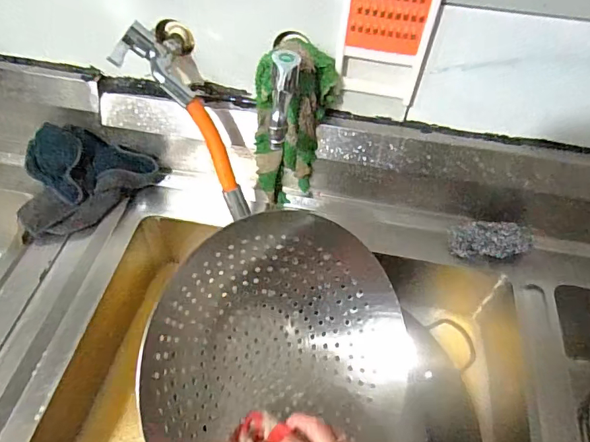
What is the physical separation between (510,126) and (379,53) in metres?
0.204

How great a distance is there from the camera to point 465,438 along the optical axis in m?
0.581

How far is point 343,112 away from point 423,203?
0.167 metres

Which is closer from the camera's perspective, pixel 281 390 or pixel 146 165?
pixel 281 390

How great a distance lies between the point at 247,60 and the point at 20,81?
0.355 metres

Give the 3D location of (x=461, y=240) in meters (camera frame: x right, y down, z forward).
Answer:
(0.223, 0.026, 0.608)

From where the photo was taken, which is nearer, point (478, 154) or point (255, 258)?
point (255, 258)

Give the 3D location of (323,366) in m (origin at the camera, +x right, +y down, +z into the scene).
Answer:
(0.033, 0.173, 0.540)

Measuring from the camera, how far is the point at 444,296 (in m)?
0.842

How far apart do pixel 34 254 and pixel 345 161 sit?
0.433 m

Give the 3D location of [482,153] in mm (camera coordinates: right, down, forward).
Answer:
(240, -87, 582)

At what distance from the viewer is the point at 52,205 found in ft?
2.080

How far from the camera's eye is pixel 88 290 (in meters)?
0.576

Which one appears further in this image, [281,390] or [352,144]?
[352,144]

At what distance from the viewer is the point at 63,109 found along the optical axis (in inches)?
26.98

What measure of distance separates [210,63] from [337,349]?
1.307 feet

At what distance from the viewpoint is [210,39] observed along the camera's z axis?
0.577 m

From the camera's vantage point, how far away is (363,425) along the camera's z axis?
51.3cm

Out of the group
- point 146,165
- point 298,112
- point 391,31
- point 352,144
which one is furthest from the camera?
point 146,165

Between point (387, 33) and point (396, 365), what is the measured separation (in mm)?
376

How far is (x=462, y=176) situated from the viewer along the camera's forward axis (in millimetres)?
595

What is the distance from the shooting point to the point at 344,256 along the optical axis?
531mm

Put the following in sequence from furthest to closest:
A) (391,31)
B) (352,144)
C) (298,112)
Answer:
(352,144) > (298,112) > (391,31)
